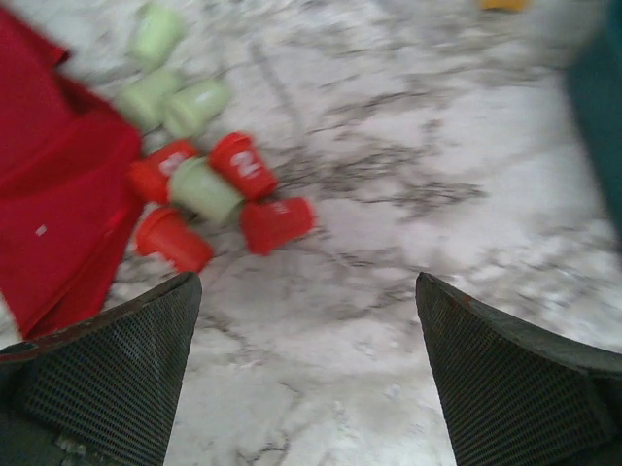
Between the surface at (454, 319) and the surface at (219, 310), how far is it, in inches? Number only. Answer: 6.7
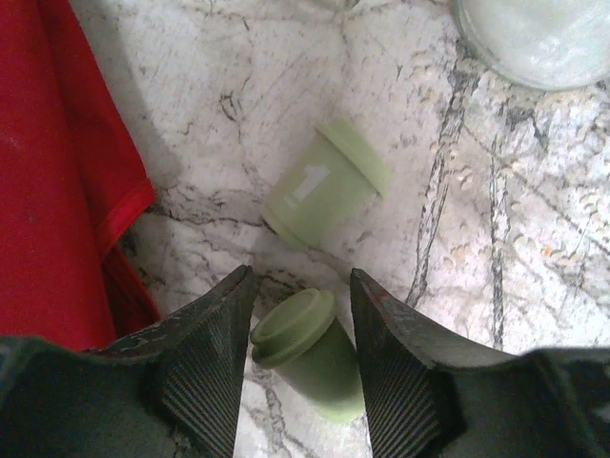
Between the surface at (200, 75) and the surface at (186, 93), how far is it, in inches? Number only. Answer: 0.4
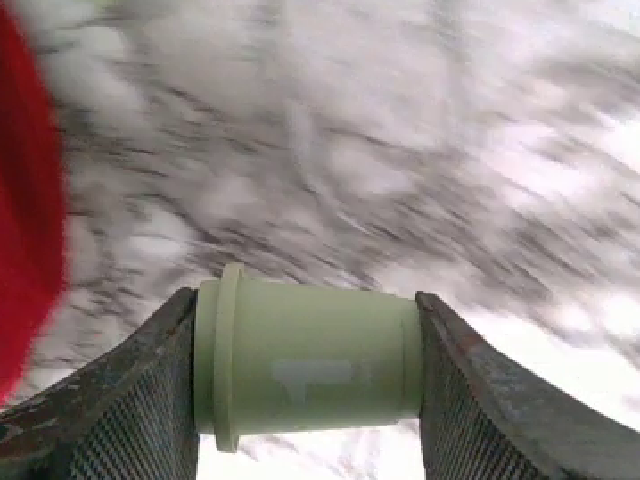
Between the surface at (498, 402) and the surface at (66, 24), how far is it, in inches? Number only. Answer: 7.2
